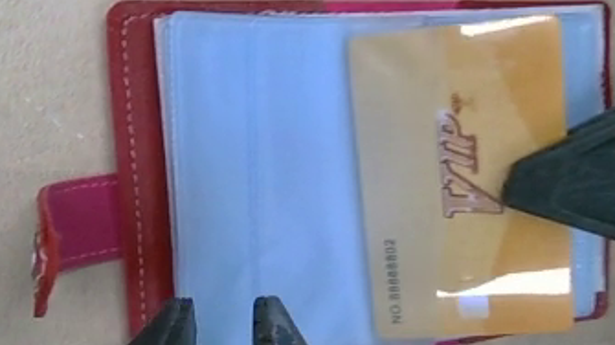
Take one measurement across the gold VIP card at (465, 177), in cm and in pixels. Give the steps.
Real size ≈ 8.4 cm
Opposite edges: (453, 26), (479, 333)
Apparent size = √((479 − 453)² + (333 − 26)²) = 308 px
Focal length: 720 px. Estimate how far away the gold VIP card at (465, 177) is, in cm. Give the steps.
Depth = focal length × real size ÷ apparent size = 720 × 8.4 ÷ 308 = 19.6 cm
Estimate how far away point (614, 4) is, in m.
0.233
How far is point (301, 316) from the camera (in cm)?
19.4
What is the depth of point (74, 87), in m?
0.173
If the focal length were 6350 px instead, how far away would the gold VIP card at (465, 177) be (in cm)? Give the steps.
Depth = focal length × real size ÷ apparent size = 6350 × 8.4 ÷ 308 = 173.2 cm
